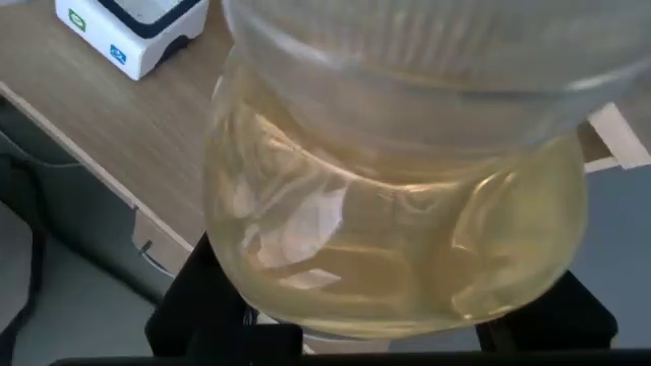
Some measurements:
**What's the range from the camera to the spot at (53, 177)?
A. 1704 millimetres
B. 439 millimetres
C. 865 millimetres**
C

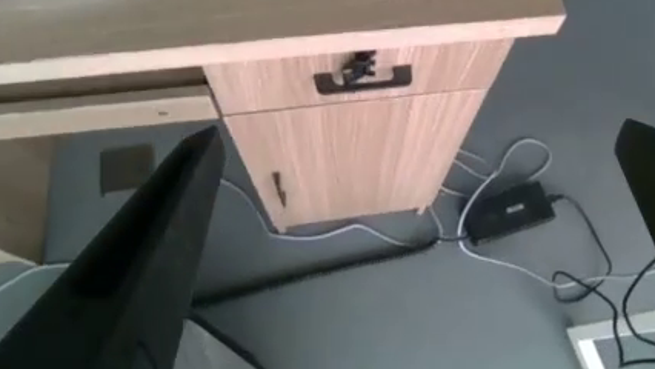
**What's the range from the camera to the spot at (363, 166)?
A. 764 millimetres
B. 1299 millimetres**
A

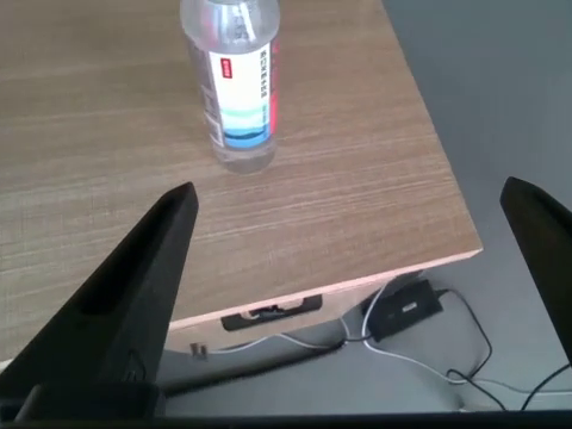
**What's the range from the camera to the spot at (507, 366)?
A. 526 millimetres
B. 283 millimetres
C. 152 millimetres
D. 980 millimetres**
D

